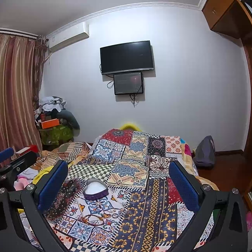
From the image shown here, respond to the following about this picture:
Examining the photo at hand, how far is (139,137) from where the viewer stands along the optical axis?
3.305ft

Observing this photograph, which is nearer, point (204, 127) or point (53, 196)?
point (53, 196)

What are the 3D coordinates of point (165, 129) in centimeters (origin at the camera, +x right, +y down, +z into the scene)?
(57.1, 5.2, 165.1)

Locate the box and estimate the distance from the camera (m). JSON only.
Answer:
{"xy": [96, 189], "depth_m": 0.420}

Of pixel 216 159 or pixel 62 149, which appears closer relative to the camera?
pixel 62 149

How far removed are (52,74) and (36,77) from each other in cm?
33.3

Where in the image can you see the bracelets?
[95,219]

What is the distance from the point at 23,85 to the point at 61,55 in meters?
0.88

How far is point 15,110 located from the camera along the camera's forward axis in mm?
1277

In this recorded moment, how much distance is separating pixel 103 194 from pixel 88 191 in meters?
0.06

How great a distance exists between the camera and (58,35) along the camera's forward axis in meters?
1.47

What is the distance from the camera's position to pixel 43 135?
159.4 cm

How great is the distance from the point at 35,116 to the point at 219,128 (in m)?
3.00

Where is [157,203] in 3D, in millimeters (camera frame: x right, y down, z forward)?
(123, 281, 363)

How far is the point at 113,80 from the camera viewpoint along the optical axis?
1.56m

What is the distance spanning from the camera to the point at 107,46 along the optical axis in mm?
1439

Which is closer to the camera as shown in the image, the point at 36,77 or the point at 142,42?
the point at 142,42

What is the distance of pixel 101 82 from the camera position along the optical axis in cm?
167.7

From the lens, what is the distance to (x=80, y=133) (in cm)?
198.2
